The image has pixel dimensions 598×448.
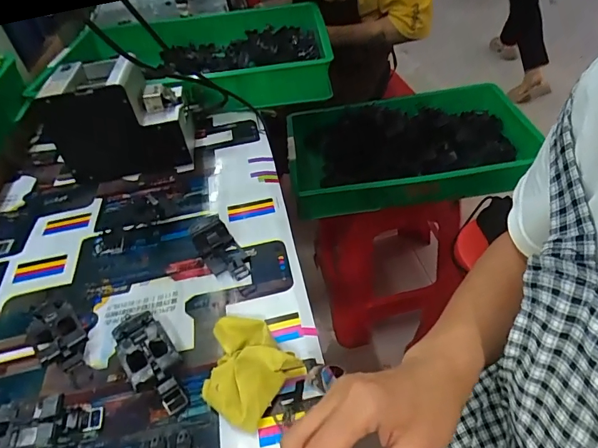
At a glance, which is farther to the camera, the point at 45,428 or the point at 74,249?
the point at 74,249

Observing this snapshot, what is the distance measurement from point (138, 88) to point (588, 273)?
0.60 metres

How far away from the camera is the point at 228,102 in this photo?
2.386 ft

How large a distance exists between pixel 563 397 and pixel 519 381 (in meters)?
0.03

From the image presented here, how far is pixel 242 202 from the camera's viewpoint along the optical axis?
589 mm

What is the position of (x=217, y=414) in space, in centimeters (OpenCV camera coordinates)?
(-7.1, 16.5, 36.8)

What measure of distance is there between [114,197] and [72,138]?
9.7 centimetres

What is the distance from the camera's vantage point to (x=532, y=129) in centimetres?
101.2

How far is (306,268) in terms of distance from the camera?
1527mm

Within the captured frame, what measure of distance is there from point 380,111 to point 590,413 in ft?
2.77

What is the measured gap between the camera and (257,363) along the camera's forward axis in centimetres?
37.5

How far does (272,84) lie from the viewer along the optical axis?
71.3 centimetres

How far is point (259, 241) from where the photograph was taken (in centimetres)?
53.0

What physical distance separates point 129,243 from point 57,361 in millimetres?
170

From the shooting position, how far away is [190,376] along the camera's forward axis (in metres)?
0.40

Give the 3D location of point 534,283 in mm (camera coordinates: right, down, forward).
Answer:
(147, 37, 264)

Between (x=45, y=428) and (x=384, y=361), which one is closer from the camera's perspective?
(x=45, y=428)

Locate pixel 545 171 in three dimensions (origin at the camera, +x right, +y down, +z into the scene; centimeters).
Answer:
(18.5, -3.9, 32.0)

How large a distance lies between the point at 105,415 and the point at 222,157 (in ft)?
1.34

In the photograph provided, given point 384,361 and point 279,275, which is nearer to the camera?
point 279,275

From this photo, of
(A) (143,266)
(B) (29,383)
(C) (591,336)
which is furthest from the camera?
(A) (143,266)

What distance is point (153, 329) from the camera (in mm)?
413

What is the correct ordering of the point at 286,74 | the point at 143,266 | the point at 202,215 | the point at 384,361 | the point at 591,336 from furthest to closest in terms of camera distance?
the point at 384,361 > the point at 286,74 > the point at 202,215 > the point at 143,266 > the point at 591,336
